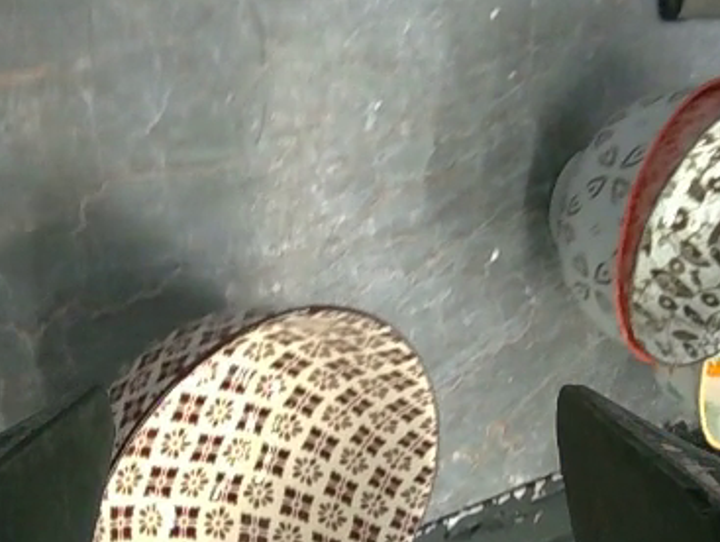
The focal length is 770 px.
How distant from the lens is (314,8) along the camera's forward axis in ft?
0.772

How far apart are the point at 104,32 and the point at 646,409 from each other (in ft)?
1.260

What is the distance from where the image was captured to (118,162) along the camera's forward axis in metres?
0.208

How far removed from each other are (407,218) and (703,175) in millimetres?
148

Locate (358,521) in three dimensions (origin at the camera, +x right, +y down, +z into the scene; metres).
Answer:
(-0.001, 0.080, 0.242)

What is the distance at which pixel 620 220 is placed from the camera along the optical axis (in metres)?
0.276

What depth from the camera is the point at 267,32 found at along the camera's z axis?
0.744 feet

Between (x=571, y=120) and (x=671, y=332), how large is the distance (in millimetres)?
101

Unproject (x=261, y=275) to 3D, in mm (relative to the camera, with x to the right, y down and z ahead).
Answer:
(-32, 2, 249)

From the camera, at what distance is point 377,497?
24.2 cm

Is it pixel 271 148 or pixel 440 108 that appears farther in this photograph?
pixel 440 108

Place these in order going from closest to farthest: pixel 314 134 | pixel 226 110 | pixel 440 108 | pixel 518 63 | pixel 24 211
pixel 24 211, pixel 226 110, pixel 314 134, pixel 440 108, pixel 518 63

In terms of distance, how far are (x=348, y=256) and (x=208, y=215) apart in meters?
0.059

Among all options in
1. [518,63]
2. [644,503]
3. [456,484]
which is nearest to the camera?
[644,503]

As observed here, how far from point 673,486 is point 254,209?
0.169m

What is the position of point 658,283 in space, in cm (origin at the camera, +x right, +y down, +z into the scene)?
(13.5, 0.6, 35.0)

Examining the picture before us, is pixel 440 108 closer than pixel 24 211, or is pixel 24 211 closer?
pixel 24 211

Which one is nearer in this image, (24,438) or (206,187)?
(24,438)

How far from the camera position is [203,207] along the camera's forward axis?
22.8 cm

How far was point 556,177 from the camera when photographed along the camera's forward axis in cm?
33.8

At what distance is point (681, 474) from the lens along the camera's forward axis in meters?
0.095

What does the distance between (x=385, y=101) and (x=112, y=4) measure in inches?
3.90

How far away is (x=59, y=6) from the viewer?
0.187 meters
